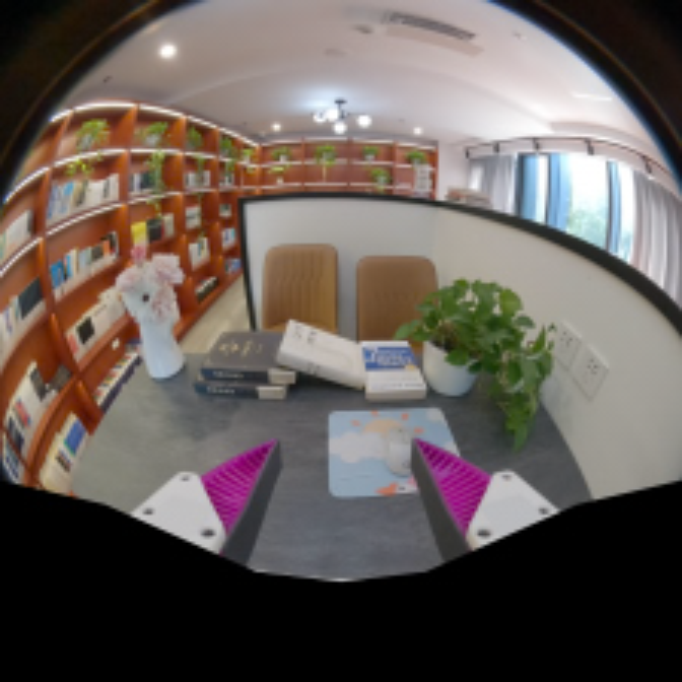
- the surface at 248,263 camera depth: 1.5 metres
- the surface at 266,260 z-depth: 1.3 metres
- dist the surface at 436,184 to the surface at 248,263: 3.9 metres
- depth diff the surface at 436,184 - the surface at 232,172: 0.8 metres
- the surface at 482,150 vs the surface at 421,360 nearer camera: the surface at 421,360
